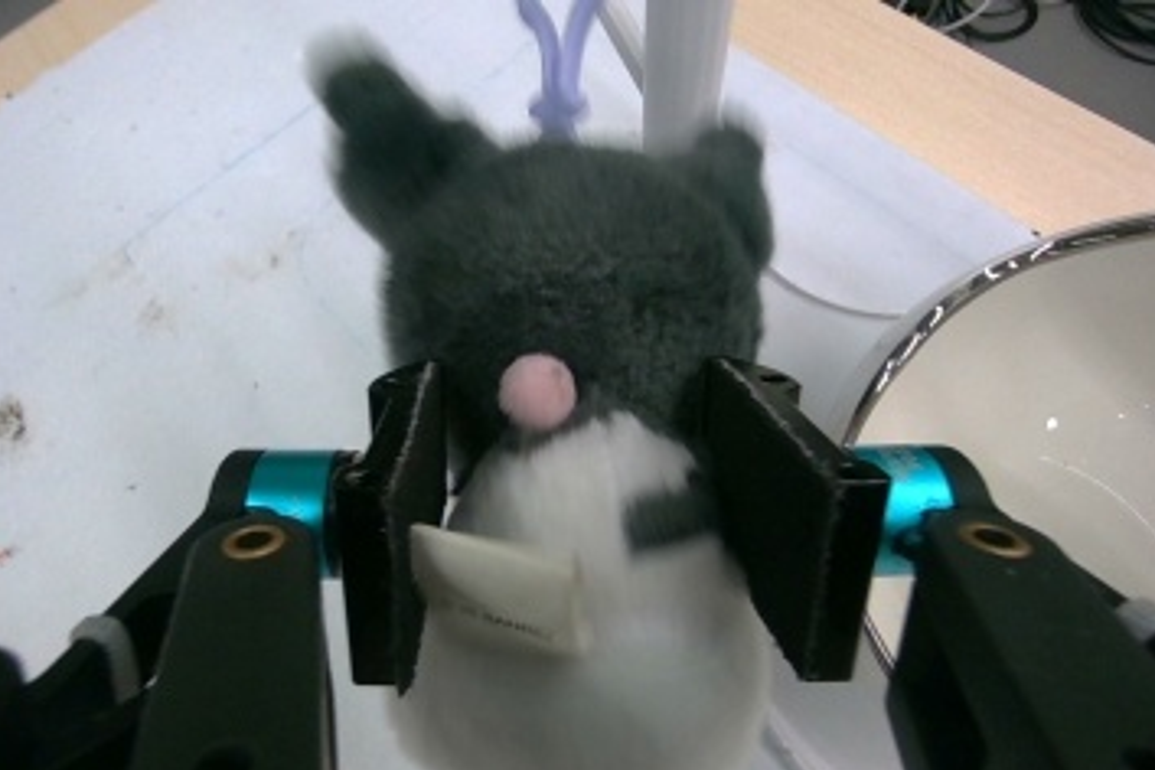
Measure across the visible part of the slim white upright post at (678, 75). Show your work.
Actual size ≈ 2.0 cm
Endpoints: (645, 73), (723, 78)
Size in the image = √((723 - 645)² + (78 - 73)²) = 78 px
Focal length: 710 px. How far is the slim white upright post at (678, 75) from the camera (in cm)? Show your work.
Depth = focal length × actual size / size in the image = 710 × 2.0 / 78 = 18.2 cm
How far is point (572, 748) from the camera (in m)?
0.079
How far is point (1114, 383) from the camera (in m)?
0.171
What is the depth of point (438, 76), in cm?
32.4
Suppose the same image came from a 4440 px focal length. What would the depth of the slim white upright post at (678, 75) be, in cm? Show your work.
Depth = focal length × actual size / size in the image = 4440 × 2.0 / 78 = 113.8 cm
